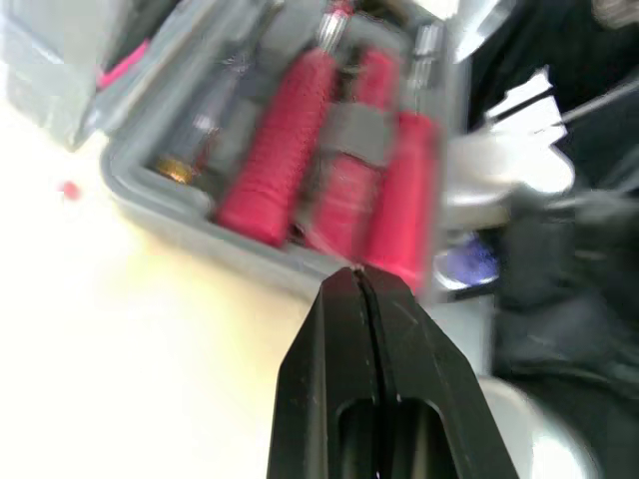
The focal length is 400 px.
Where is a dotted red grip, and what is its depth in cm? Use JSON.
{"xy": [258, 207], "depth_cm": 12.2}
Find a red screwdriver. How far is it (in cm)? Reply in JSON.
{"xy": [397, 246], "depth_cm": 14.0}
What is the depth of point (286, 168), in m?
0.134
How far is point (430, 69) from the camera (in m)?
0.211
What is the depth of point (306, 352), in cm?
6.6
